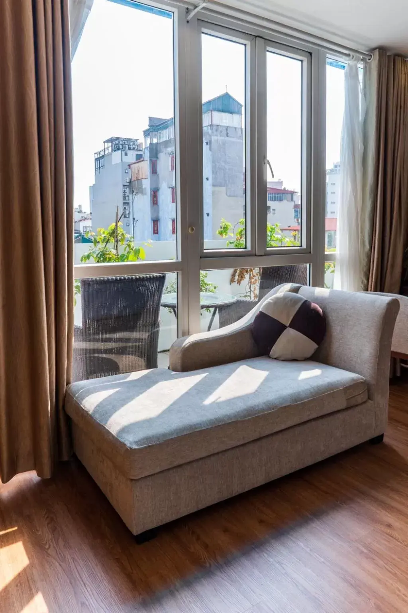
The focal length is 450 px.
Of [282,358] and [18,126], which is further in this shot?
[282,358]

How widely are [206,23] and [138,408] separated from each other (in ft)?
7.63

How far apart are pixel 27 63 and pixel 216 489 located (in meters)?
1.93

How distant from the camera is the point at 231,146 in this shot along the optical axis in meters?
2.98

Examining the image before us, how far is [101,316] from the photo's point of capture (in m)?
2.52

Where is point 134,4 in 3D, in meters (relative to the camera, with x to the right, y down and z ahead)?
(-0.39, -1.68, 2.54)

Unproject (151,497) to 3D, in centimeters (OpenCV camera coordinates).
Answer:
(-19, 69, 164)

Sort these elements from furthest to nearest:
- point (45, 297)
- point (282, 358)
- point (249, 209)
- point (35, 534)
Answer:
point (249, 209) > point (282, 358) > point (45, 297) > point (35, 534)

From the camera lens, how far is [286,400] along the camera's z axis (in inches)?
77.7

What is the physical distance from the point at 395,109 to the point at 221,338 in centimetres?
239

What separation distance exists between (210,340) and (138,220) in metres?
0.81

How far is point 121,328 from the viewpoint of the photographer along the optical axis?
8.54 feet

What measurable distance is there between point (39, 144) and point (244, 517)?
5.91 feet

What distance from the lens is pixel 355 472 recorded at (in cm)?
215

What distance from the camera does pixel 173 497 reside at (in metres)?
1.69

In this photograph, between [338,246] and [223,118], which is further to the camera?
[338,246]

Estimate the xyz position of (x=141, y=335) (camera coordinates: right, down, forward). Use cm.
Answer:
(-37, 17, 268)

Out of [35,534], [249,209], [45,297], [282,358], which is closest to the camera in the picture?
[35,534]

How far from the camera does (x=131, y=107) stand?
2.59 meters

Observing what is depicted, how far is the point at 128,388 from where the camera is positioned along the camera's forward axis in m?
2.08

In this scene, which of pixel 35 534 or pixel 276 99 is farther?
pixel 276 99

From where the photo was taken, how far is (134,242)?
263 cm

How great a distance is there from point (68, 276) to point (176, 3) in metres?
1.71
